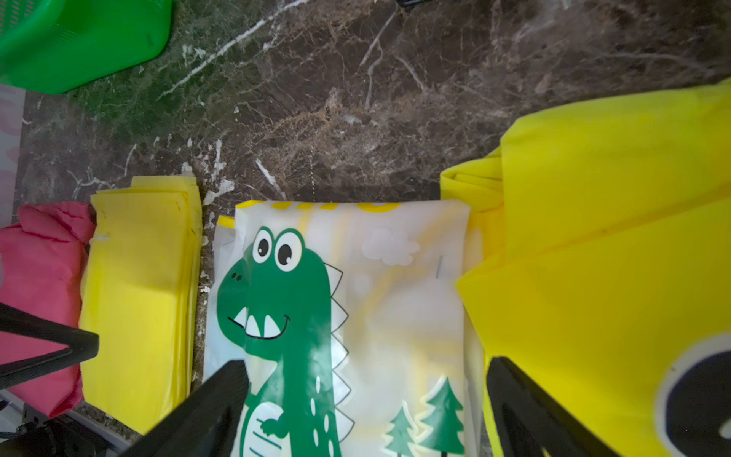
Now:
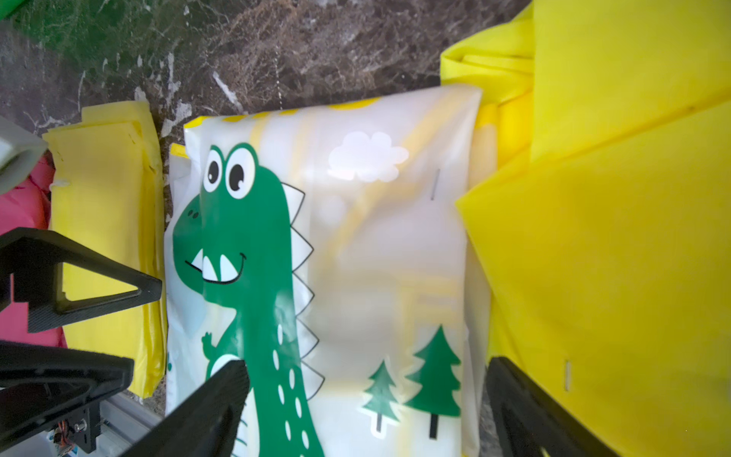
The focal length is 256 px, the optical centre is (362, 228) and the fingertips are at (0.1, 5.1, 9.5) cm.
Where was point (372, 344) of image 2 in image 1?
[393, 393]
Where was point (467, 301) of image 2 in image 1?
[466, 359]
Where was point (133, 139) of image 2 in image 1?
[179, 206]
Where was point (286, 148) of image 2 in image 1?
[327, 236]
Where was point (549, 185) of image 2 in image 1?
[521, 274]
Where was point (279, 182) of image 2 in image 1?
[322, 262]
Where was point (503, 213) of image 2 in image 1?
[490, 292]
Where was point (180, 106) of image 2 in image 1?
[223, 181]
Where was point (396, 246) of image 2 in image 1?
[411, 315]
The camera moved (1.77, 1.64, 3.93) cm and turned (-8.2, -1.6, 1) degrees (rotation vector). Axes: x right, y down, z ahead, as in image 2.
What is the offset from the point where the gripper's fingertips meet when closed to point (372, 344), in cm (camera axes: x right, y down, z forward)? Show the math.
Match in image 1: (393, 393)
Lens distortion: small
With the camera's turn undone = (393, 393) rotated by (8.2, 1.6, -1) degrees = (400, 345)
Parallax in x = 400 − 372 = 28 px
Pixels from centre = 400 − 362 = 38 px
Depth = (focal length × move right − pixels from centre × move ahead) ÷ parallax = (256 × 1.77 − 38 × 3.93) ÷ 28 = (453.12 − 149.34) ÷ 28 = 303.78 ÷ 28 = 10.8 cm
Right of the camera ≈ 0.4 cm
Down from the camera ≈ 4.6 cm
Offset = (right, down, depth) − fingertips = (0.4, 4.6, 10.8) − (0.1, 5.1, 9.5) = (0.3, -0.5, 1.3) cm
Between the fingers? maybe
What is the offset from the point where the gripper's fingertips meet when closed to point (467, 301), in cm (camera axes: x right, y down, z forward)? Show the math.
Match in image 1: (466, 359)
Lens distortion: small, but non-square pixels can throw off triangulation
Depth by eye ≈ 10.8 cm
Right of the camera ≈ 4.4 cm
Down from the camera ≈ 2.9 cm
Offset = (right, down, depth) − fingertips = (4.4, 2.9, 10.8) − (0.1, 5.1, 9.5) = (4.3, -2.2, 1.3) cm
Between the fingers? no
